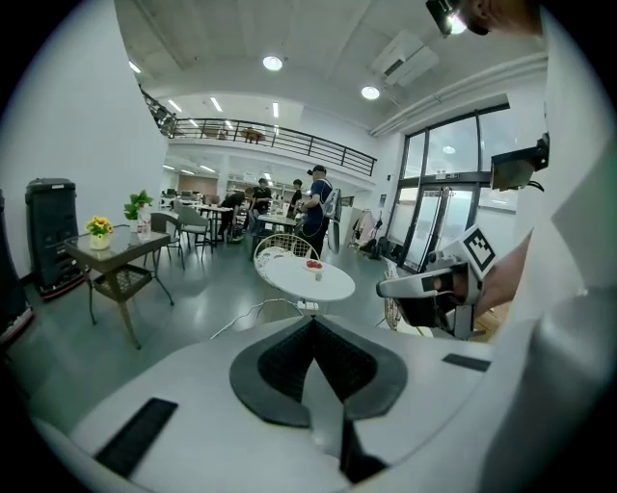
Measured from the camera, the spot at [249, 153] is 4.17 m away.
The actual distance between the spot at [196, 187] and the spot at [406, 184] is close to 7.09 m.
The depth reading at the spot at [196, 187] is 4.10 m.
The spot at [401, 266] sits 3.99 m from the camera.
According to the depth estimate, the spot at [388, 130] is 4.11 m from the camera.
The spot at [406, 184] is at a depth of 4.07 m.
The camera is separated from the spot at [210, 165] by 4.02 m.
